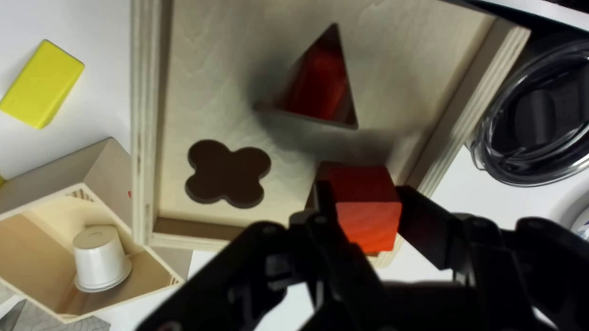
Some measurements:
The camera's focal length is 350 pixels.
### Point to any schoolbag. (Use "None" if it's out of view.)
None

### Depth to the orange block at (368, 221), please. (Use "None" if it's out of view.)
It's about 15.5 centimeters away.

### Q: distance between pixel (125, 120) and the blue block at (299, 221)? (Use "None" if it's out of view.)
None

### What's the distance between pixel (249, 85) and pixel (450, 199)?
Somewhere around 30.4 centimeters.

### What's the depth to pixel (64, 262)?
Around 34.0 centimeters.

